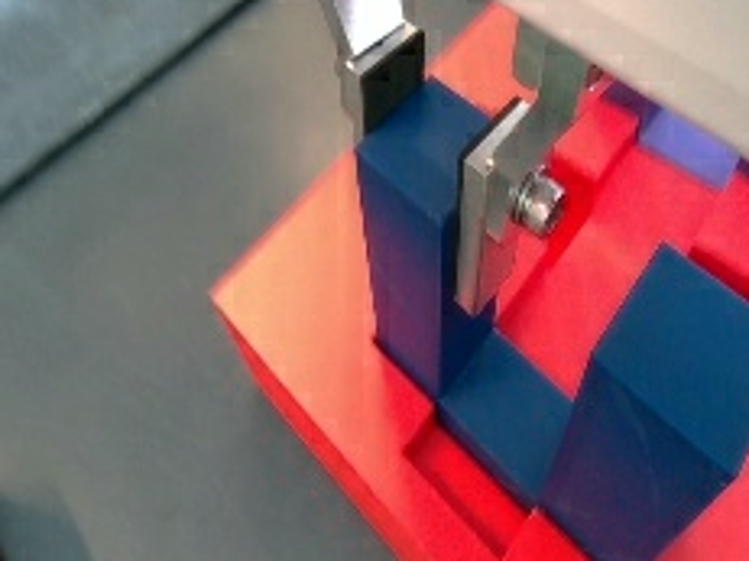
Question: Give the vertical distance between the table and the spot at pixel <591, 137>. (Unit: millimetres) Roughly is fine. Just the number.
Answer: 53

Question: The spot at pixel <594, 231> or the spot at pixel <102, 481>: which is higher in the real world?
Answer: spot at pixel <594, 231>

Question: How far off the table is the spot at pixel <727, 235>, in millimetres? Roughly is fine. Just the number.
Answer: 54

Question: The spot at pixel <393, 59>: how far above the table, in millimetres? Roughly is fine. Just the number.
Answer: 128

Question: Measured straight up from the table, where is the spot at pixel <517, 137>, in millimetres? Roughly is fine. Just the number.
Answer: 131

